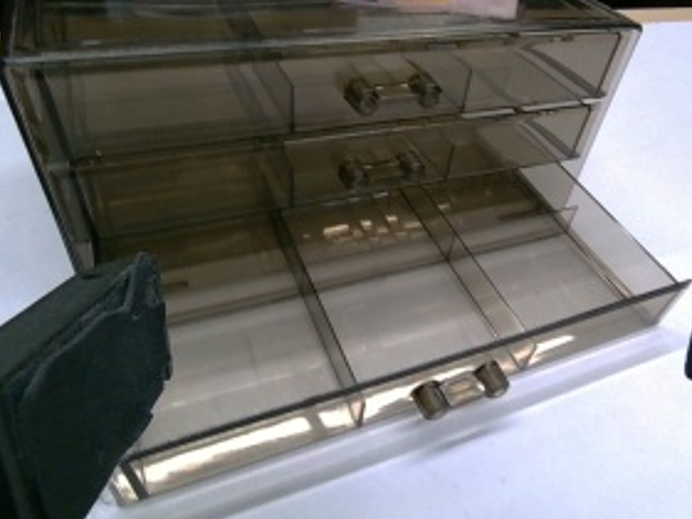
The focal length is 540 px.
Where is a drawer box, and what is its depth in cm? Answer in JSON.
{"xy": [317, 144], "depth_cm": 20.2}
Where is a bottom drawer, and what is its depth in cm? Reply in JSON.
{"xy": [364, 310], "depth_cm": 23.2}
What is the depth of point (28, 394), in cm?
5.7
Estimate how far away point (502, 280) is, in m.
0.256
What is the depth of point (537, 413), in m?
0.208
